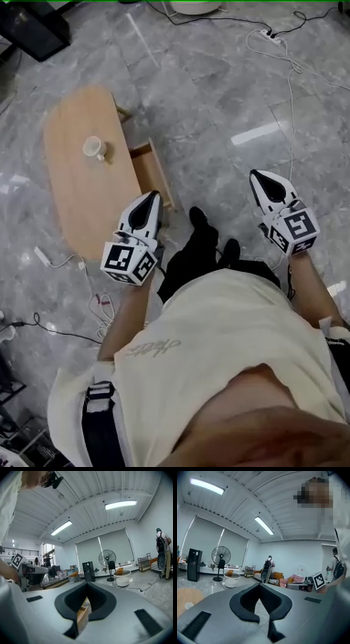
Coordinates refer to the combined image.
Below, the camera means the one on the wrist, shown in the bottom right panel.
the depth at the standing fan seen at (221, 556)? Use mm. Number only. 1901
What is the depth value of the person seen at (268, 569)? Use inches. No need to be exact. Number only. 102
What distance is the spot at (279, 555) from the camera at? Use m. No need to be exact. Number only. 3.71
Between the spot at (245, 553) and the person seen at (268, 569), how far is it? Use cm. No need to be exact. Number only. 234
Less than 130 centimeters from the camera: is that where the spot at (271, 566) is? No
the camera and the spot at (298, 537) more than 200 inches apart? No
